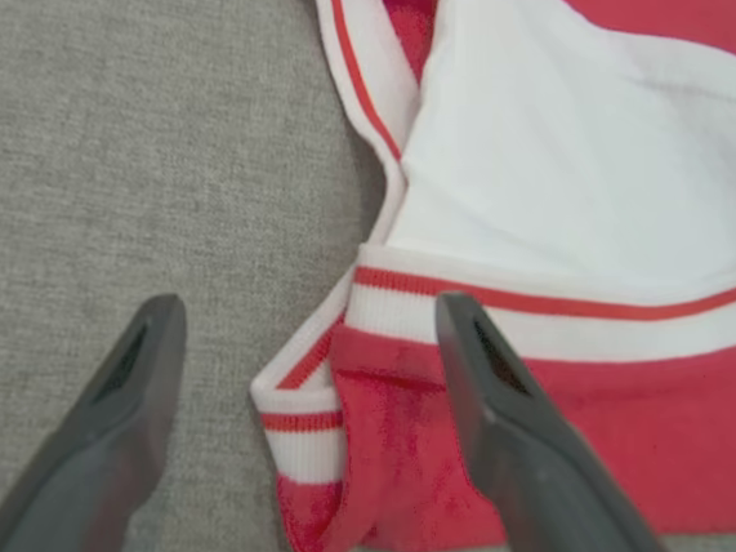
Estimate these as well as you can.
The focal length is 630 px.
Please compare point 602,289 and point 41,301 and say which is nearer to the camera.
Point 41,301.

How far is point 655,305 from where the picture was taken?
Approximately 6.0 inches.

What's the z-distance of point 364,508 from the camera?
Approximately 4.7 inches.

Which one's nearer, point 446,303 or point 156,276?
Point 446,303.

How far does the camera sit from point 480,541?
Approximately 5.3 inches.

